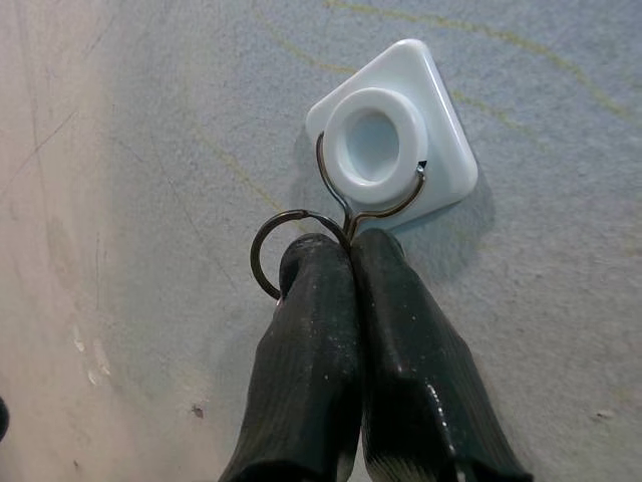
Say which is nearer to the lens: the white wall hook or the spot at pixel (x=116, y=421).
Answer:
the white wall hook
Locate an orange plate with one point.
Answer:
orange plate not found
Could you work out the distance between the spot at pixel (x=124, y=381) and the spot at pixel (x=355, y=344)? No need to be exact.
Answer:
21 centimeters
